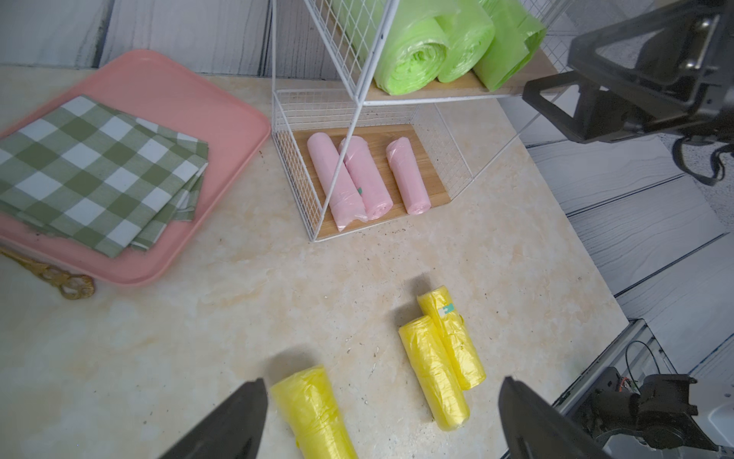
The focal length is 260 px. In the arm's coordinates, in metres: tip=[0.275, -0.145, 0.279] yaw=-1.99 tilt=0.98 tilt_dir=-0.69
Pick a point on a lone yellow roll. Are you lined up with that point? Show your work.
Lone yellow roll: at (314, 410)
Spot straight below the gripper: (302, 382)
Offset right in the image ≈ 0.015 m
Offset up in the image ≈ -0.025 m
Image right, in the arm's axes = (cos(yaw), sin(yaw)) = (cos(-1.99), sin(-1.99)) = (-0.407, -0.913)
Image up, in the arm's axes = (-sin(yaw), cos(yaw)) = (0.913, -0.407)
Move = offset right × image right + offset up × image up = 0.015 × (-0.407, -0.913) + (-0.025) × (0.913, -0.407) = (-0.029, -0.004) m
New position = tip + move = (0.275, -0.145) + (-0.029, -0.004) = (0.246, -0.149) m
Distance to move = √((-0.029)² + (-0.004)²) = 0.029 m
Lined up (within 0.02 m)? 0.029 ≥ 0.02, so no
